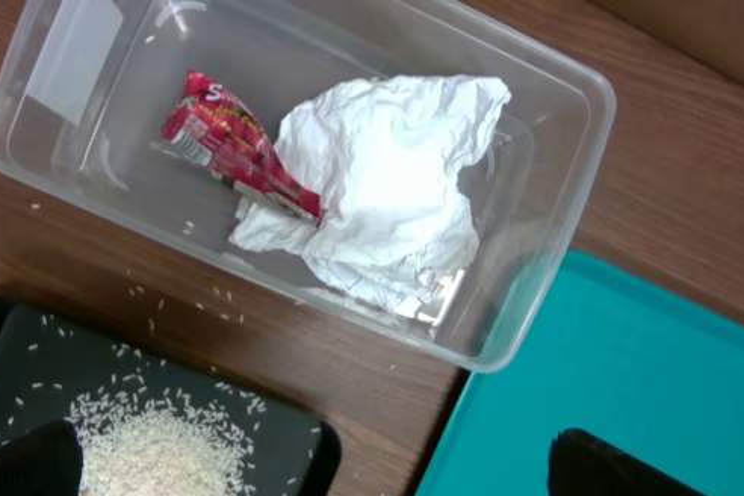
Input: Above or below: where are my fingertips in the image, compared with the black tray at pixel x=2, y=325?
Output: In the image, the fingertips are below the black tray at pixel x=2, y=325.
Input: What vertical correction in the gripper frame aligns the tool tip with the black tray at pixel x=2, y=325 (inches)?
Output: Move 4.7 in down.
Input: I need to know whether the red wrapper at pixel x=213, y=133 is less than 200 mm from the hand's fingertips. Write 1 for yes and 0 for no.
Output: 0
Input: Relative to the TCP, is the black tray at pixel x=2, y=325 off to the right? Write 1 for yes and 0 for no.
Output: 0
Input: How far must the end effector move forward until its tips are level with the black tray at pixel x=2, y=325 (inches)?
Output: The black tray at pixel x=2, y=325 is 9.0 in ahead.
